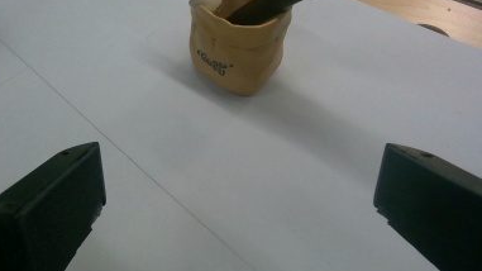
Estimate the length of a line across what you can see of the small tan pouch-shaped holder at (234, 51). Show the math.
Real size ≈ 7.8 cm
Opposite edges: (190, 41), (282, 41)
Apparent size = 282 - 190 = 92 px
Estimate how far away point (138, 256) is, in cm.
19.1
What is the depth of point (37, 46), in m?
0.30
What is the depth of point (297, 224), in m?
0.20
